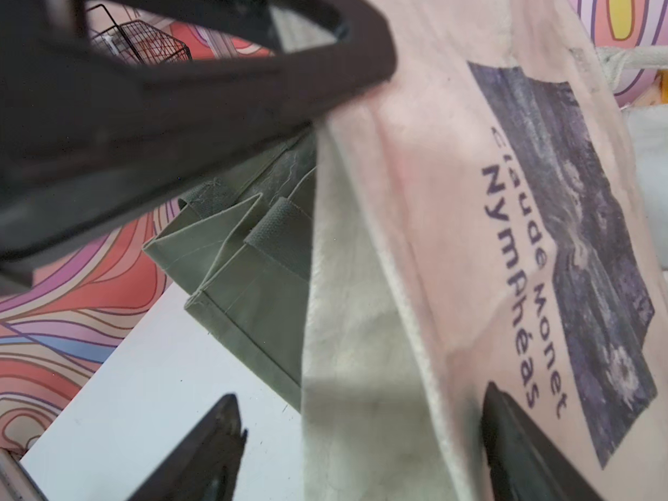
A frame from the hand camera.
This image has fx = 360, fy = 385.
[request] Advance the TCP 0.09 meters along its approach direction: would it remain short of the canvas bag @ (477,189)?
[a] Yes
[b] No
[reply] [b] No
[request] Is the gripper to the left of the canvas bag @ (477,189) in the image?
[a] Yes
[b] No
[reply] [a] Yes
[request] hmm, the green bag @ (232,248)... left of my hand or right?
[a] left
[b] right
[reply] [a] left
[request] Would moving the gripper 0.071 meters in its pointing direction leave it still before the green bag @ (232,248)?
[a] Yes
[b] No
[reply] [a] Yes
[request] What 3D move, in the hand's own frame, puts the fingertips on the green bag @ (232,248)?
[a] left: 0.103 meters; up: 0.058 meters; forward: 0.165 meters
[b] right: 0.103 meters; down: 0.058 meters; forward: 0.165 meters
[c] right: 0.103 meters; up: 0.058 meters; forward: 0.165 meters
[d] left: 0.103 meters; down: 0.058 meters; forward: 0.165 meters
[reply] [d] left: 0.103 meters; down: 0.058 meters; forward: 0.165 meters
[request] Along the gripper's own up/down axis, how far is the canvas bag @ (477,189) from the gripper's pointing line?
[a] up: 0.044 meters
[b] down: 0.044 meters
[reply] [a] up: 0.044 meters
